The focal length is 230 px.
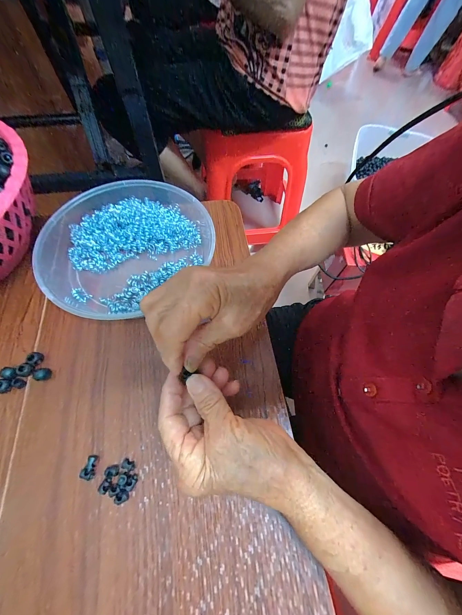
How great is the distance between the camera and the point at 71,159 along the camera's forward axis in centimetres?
46.7

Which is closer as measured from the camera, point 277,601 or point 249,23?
point 277,601

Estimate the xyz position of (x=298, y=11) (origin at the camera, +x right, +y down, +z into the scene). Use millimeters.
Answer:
(141, -614, 479)

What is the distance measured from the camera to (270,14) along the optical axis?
0.42 metres

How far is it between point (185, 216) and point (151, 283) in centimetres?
12.6

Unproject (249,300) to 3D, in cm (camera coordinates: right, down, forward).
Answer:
(1.4, -0.6, 17.3)

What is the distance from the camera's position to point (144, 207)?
35.6 centimetres

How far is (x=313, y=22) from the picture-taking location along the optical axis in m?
0.47

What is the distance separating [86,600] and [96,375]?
0.617 feet

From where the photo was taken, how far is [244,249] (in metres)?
0.36

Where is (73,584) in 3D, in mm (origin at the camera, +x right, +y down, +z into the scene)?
(-136, 239, 199)

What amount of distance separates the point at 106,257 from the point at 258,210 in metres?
1.06

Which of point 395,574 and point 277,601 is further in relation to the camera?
point 277,601

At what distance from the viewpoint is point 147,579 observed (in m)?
0.20

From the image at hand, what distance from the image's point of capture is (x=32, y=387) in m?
0.27

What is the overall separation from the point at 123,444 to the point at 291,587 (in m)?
0.20

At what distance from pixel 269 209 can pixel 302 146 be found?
21.49 inches

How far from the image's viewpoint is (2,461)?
233 mm

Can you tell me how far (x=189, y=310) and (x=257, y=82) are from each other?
60.7cm

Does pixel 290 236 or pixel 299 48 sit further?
pixel 299 48

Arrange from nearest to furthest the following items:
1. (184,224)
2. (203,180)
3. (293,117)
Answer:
(184,224) < (293,117) < (203,180)

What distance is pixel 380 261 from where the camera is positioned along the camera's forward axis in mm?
231

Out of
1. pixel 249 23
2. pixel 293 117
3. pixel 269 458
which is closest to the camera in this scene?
pixel 269 458
